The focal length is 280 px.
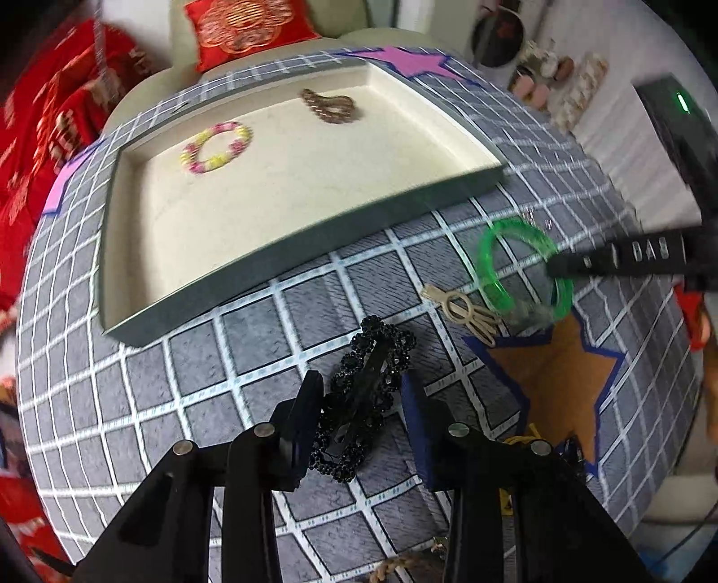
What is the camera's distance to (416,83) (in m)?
0.266

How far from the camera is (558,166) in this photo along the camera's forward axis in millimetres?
236

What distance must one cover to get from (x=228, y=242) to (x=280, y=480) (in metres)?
0.146

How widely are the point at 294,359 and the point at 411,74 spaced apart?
39.2cm

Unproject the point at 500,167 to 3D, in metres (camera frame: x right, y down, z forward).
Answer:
(0.101, -0.102, 0.165)

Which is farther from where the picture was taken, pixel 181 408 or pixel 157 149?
pixel 157 149

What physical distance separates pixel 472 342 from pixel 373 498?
0.336 feet

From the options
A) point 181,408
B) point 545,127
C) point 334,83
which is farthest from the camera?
point 545,127

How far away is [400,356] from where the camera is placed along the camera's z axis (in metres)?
0.121

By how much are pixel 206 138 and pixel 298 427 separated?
0.873ft

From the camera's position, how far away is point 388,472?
0.402 ft

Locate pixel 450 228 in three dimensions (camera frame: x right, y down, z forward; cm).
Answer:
(6.1, -5.4, 17.9)

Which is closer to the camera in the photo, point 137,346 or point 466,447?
point 466,447

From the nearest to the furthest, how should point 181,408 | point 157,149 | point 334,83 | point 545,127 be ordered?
point 181,408
point 157,149
point 334,83
point 545,127

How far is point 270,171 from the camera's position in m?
0.183

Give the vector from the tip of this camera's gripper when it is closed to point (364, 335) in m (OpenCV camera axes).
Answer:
(0.001, -0.022, -0.006)

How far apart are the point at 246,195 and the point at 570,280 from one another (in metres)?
0.243

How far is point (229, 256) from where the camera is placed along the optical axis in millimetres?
157

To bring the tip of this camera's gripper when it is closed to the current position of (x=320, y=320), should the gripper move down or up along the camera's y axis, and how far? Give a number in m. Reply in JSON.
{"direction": "up", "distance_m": 0.027}

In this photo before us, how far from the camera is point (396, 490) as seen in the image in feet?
0.390

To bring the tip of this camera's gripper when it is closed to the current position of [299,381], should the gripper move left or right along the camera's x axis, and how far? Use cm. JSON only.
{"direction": "left", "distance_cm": 3.2}

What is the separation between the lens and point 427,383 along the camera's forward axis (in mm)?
141

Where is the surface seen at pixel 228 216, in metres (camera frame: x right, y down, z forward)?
(-0.091, -0.061, 0.166)

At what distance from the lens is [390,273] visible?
162mm

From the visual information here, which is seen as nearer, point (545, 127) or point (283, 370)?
point (283, 370)

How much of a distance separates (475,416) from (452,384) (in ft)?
0.079

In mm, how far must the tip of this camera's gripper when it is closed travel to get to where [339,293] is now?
50
